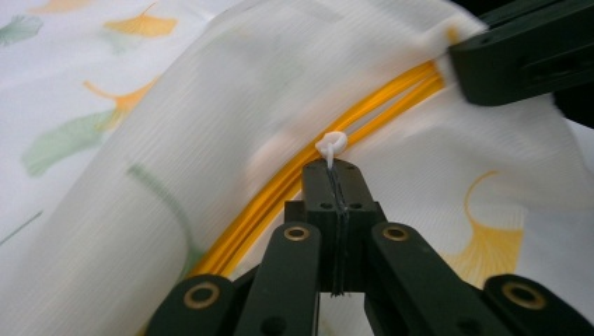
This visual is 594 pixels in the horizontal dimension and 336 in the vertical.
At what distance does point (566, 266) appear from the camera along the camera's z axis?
0.406 ft

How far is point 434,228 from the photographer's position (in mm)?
117

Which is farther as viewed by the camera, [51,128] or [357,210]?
[51,128]

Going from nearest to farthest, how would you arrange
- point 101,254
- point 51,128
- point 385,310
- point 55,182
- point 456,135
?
point 385,310 < point 101,254 < point 456,135 < point 55,182 < point 51,128

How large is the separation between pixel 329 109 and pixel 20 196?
0.14 meters

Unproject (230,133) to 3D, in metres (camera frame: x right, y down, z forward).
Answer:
(-0.020, -0.010, 0.090)

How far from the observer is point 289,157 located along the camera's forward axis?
0.10 m

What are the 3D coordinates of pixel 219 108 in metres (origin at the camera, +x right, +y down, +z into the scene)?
(-0.023, -0.017, 0.089)

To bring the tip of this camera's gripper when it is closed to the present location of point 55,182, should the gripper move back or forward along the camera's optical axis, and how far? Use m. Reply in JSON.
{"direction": "forward", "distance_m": 0.028}

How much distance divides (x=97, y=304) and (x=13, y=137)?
0.13 meters

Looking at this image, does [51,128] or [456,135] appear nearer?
[456,135]

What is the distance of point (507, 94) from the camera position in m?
0.10

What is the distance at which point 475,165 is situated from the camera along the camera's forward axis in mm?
111

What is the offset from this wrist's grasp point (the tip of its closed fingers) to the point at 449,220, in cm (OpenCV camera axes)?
(4.9, 1.3, 0.4)

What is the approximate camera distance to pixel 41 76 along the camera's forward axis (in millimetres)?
193

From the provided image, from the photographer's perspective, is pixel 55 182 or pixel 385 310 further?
pixel 55 182

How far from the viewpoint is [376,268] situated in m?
0.06

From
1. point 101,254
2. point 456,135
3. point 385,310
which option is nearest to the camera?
point 385,310

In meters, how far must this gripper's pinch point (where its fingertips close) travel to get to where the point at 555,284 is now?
0.10

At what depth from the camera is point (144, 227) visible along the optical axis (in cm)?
8.5

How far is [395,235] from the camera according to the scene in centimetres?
6.7

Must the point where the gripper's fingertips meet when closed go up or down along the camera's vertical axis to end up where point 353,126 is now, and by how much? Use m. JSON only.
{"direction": "up", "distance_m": 0.021}

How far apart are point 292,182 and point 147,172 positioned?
0.139 ft

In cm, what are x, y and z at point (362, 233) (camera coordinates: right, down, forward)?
(1.6, 1.6, 7.4)

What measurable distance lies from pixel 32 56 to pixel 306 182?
0.23 metres

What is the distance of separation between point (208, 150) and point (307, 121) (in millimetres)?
31
